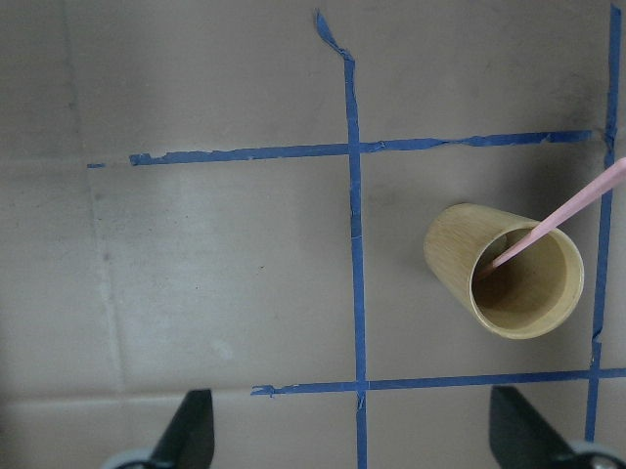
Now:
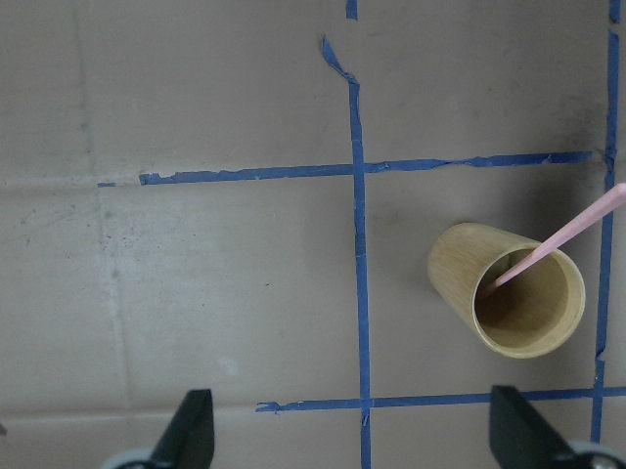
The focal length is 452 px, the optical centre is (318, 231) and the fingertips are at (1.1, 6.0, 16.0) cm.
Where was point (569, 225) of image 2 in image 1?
[568, 204]
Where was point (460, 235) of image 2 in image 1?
[457, 216]
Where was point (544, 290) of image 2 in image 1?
[542, 270]
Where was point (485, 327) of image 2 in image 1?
[482, 309]
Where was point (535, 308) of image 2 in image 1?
[533, 288]
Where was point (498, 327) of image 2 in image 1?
[495, 308]
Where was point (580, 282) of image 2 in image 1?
[579, 262]
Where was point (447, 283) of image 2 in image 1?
[444, 264]
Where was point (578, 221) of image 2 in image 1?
[578, 198]
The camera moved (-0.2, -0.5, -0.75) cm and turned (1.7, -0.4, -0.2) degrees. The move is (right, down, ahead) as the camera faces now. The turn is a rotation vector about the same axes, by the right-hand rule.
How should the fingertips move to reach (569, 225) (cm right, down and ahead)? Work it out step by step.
In image 1: (568, 204)
Lens distortion: small
Without the rotation = (568, 204) rotated by (-1.7, 0.4, 0.2) degrees = (572, 218)
Disparity in y = 218 - 225 = -7 px, too small to triangulate
Depth: about 26.9 cm
Right of the camera = (x - centre x) * depth / focal length = (569 - 318) * 26.9 / 452 = 14.9 cm
Down from the camera = (y - centre y) * depth / focal length = (225 - 231) * 26.9 / 452 = -0.4 cm
From the fingertips = (right, down, depth) - fingertips = (14.9, -0.4, 26.9) - (1.1, 6.0, 16.0) = (13.8, -6.4, 10.9) cm
Between the fingers? no
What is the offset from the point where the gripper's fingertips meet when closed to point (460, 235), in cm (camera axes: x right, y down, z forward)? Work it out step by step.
In image 1: (457, 216)
Lens distortion: small
Without the rotation = (457, 216) rotated by (-1.7, 0.4, 0.2) degrees = (460, 230)
Disparity in y = 230 - 235 = -5 px, too small to triangulate
Depth: about 39.6 cm
Right of the camera = (x - centre x) * depth / focal length = (460 - 318) * 39.6 / 452 = 12.4 cm
Down from the camera = (y - centre y) * depth / focal length = (235 - 231) * 39.6 / 452 = 0.4 cm
From the fingertips = (right, down, depth) - fingertips = (12.4, 0.4, 39.6) - (1.1, 6.0, 16.0) = (11.3, -5.6, 23.6) cm
Between the fingers? no
